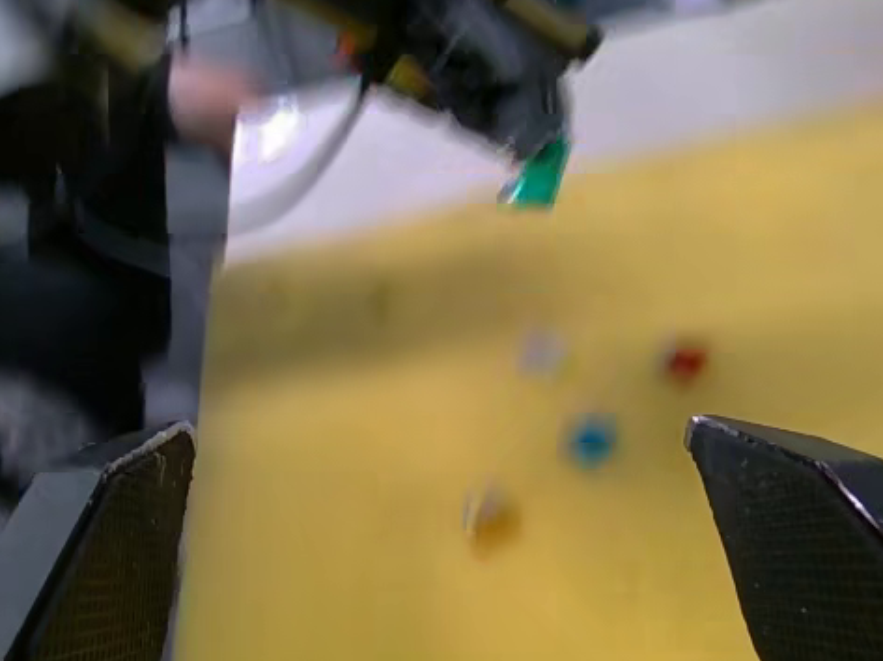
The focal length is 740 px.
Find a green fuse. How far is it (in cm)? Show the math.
Location: (536, 185)
Edges: (520, 206), (568, 149)
Size in pixels = sqrt((568 - 520)**2 + (206 - 149)**2) = 75 px
True size ~ 2.3 cm
Depth = focal length * true size / size in pixels = 740 * 2.3 / 75 = 22.7 cm
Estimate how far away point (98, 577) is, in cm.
7.0
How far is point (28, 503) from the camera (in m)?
0.07
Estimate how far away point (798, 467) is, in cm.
7.8
